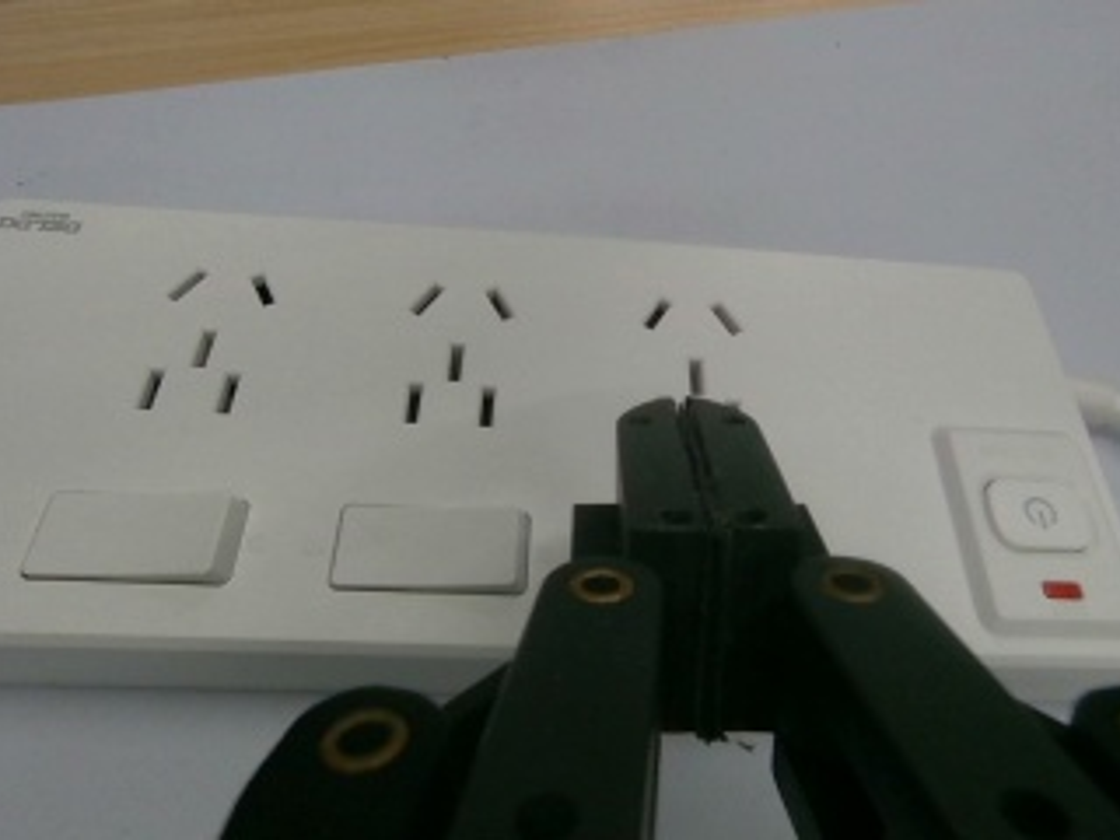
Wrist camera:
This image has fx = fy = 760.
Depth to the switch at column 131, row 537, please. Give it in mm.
Its depth is about 113 millimetres.

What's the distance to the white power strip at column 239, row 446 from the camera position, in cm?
I'd estimate 12.5 centimetres.

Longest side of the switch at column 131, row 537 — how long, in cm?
I'd put the switch at column 131, row 537 at 3.0 centimetres.

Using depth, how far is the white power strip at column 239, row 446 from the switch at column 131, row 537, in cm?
Best guess: 2.1 centimetres.

